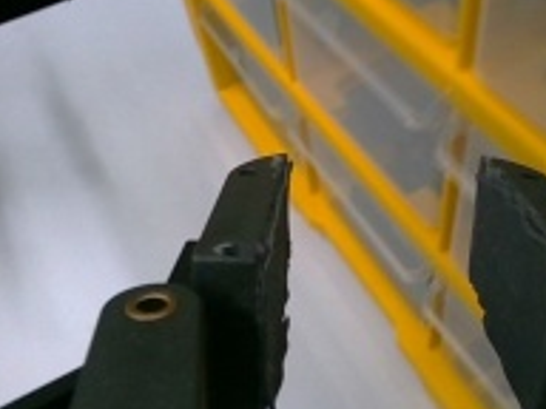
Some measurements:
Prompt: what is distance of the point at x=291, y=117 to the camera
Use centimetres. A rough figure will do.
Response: 32

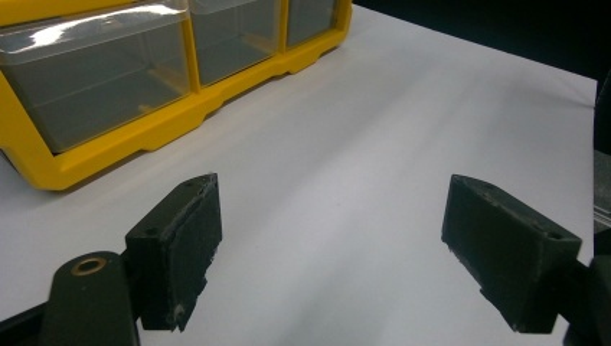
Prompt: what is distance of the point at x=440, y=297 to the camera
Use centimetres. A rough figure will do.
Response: 20

